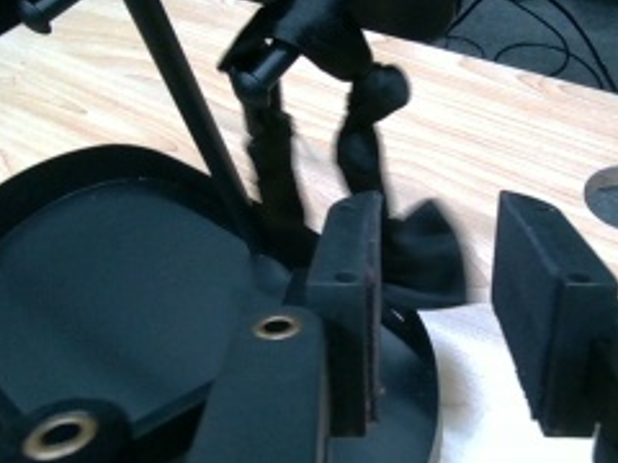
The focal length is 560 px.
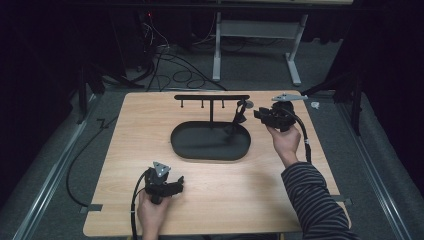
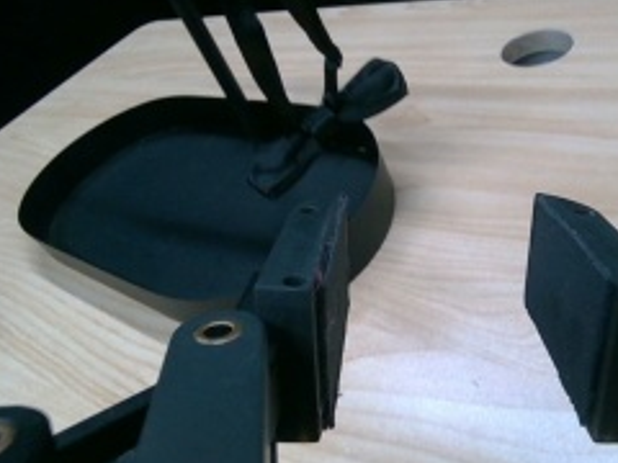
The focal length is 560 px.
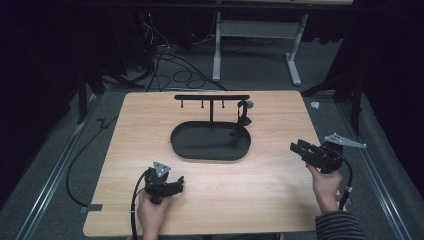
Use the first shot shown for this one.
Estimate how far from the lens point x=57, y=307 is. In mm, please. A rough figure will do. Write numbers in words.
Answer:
three hundred twenty-five millimetres
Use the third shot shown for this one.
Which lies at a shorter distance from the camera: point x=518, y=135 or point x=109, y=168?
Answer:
point x=518, y=135
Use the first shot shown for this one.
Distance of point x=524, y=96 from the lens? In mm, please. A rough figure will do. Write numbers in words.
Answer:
three hundred fifty-six millimetres
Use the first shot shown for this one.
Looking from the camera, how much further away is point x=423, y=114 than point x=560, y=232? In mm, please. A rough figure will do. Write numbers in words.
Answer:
two hundred eighty-one millimetres
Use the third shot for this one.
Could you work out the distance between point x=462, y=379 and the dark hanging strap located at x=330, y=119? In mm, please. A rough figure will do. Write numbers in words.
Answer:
one hundred fifty-two millimetres
